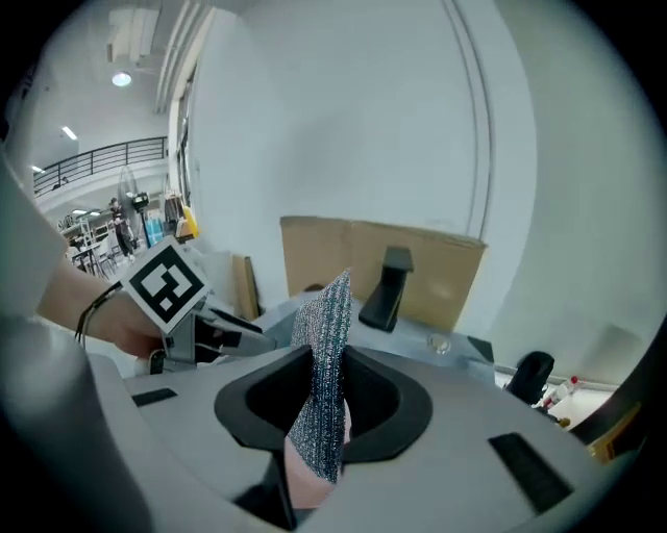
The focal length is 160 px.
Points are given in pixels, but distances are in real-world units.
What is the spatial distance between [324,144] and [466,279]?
478mm

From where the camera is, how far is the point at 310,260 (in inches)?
20.05

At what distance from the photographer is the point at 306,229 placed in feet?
1.58

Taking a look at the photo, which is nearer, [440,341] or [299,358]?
[299,358]

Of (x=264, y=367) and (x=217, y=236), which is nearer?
(x=264, y=367)

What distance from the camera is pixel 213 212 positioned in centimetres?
97.2

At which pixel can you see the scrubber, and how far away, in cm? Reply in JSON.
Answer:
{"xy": [324, 354], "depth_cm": 9.3}

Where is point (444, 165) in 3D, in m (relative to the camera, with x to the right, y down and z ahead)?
(0.226, -0.202, 0.247)

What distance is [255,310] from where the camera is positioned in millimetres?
912

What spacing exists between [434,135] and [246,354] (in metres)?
0.50

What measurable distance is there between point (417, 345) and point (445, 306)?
0.363 feet

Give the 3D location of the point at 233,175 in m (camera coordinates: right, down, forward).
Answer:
(-0.509, -0.463, 0.674)

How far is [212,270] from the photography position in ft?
2.68

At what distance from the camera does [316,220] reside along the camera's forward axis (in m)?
0.45

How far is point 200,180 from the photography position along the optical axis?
1024 millimetres

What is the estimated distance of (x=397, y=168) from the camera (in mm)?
302

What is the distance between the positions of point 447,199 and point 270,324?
46.4 centimetres

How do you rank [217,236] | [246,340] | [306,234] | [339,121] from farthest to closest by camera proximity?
1. [217,236]
2. [306,234]
3. [339,121]
4. [246,340]
